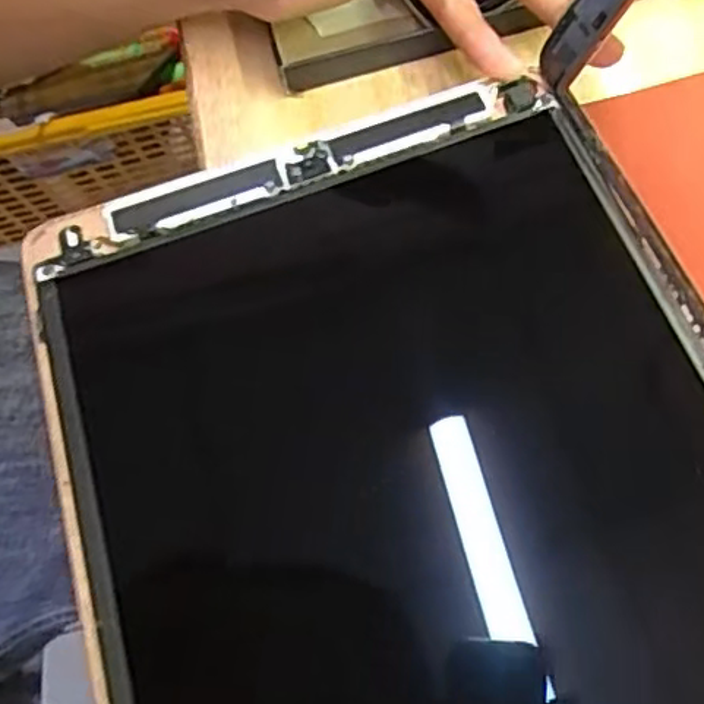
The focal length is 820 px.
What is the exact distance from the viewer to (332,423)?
1.205 meters

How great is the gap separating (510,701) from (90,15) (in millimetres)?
351

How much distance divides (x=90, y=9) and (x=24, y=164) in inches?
21.62

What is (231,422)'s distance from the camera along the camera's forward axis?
1.239 metres

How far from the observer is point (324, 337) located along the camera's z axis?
1.171 m

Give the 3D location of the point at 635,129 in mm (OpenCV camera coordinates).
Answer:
(94, -74, 251)

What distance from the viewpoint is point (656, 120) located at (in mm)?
249

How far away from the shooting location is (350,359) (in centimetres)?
117.1

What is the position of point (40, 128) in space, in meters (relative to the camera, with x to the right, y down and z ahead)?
(-0.251, -0.192, 0.721)

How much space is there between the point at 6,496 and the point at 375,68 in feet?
0.777

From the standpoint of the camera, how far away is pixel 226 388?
1.230 metres

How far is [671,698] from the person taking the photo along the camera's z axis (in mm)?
797

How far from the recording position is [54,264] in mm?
257

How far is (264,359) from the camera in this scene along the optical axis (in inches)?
47.56

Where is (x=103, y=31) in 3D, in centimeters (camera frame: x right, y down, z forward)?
(-8.3, -11.1, 28.7)
